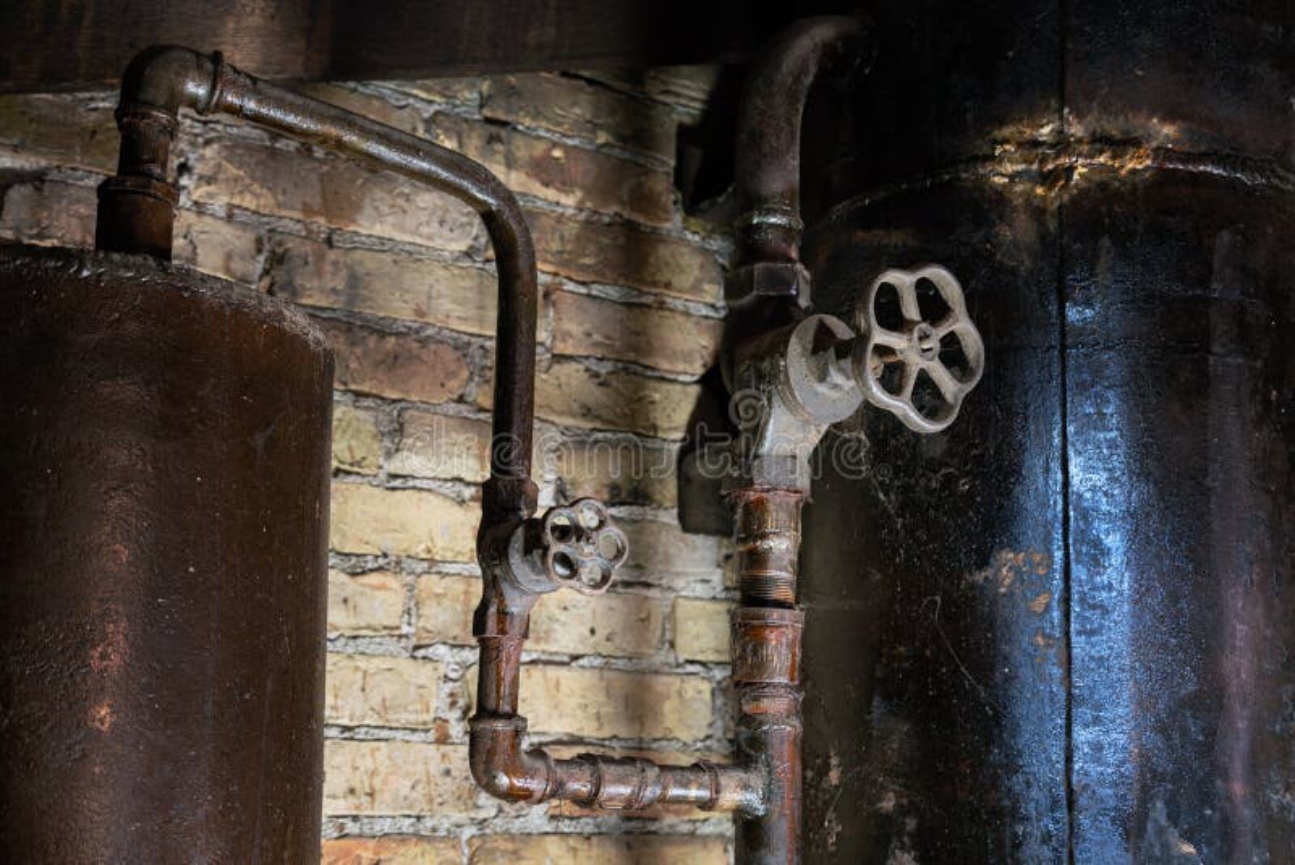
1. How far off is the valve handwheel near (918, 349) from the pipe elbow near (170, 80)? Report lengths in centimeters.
56.4
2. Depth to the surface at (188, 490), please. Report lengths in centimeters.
133.2
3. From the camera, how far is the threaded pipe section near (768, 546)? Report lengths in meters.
1.625
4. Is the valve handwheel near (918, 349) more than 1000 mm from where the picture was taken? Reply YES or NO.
YES
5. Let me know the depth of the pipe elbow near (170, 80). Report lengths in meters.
1.441
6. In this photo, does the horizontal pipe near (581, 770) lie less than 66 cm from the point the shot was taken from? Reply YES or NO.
NO
